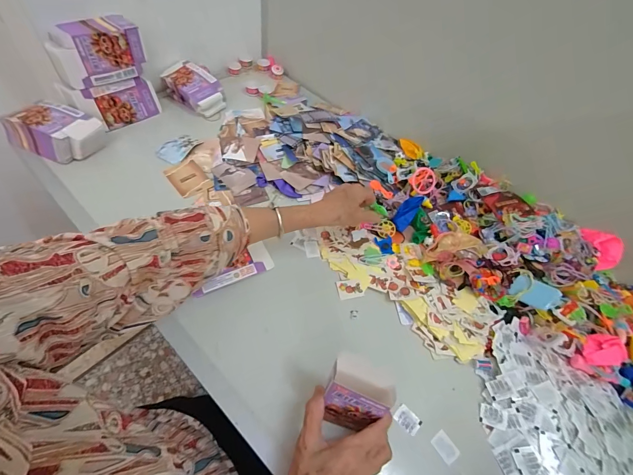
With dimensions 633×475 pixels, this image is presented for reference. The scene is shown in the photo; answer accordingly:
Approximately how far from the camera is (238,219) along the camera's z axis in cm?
38.5

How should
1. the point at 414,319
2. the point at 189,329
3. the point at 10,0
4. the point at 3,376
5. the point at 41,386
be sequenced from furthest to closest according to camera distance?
the point at 10,0 > the point at 414,319 > the point at 189,329 > the point at 41,386 > the point at 3,376

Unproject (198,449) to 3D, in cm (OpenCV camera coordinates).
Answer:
(-15.0, 26.7, 39.1)

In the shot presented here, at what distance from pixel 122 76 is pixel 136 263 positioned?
523 millimetres

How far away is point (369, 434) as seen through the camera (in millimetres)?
328

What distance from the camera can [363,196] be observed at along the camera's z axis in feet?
1.599

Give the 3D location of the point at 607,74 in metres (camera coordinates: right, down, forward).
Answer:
(0.550, -0.308, 0.585)

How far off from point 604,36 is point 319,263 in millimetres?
651

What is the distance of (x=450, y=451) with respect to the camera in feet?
1.277

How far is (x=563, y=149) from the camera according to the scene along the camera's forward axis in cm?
66.6

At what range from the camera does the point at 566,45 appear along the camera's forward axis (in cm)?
57.6

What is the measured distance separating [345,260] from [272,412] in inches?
9.89

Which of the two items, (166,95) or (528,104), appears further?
(166,95)

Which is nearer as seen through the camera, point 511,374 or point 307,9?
point 511,374

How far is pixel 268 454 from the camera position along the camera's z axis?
35.5cm

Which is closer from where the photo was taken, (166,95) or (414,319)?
(414,319)

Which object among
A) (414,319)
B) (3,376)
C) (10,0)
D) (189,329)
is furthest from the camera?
(10,0)

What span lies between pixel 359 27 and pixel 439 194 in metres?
0.341

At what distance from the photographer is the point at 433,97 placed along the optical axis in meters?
0.670

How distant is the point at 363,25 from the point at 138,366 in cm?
109.0

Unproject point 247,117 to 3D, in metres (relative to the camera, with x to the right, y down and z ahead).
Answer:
(-0.162, -0.280, 0.722)

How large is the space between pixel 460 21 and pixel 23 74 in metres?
0.923

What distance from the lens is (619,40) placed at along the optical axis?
551 mm
